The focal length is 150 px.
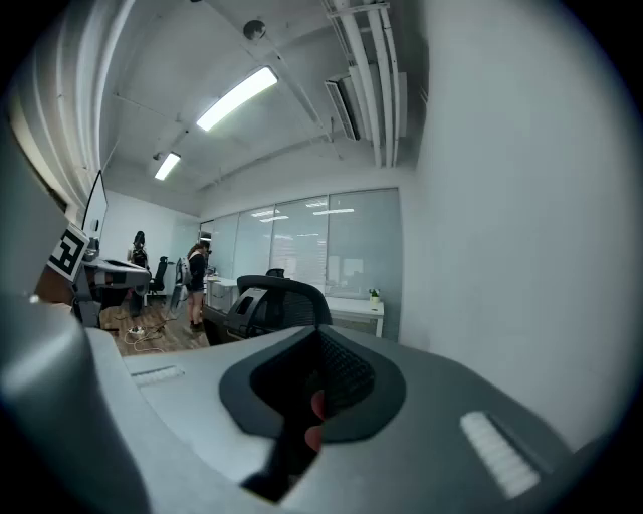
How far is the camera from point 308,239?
2.37 meters

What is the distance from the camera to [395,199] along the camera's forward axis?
190.0 cm

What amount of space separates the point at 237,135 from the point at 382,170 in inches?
99.13

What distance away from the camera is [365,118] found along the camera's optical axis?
1.31 metres

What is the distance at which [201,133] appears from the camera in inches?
72.24

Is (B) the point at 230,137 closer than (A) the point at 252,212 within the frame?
Yes

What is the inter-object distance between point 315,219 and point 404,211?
1.29 metres

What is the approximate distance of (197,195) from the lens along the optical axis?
12.454 ft

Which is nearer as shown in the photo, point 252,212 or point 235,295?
point 235,295

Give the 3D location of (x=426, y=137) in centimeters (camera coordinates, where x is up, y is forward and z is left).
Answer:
(118.3, 113.1, -108.0)

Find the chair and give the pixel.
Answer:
(281, 300)

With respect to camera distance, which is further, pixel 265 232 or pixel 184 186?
pixel 184 186

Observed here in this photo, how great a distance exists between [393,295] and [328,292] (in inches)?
35.08

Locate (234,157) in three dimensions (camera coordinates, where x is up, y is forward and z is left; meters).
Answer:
(2.040, 2.662, 1.800)

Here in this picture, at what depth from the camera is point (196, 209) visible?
12.560ft

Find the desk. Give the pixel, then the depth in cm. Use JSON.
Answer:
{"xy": [352, 307], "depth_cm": 153.8}

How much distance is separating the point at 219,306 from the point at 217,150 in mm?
3123

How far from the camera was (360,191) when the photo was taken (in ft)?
6.93

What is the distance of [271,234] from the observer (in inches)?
105.58
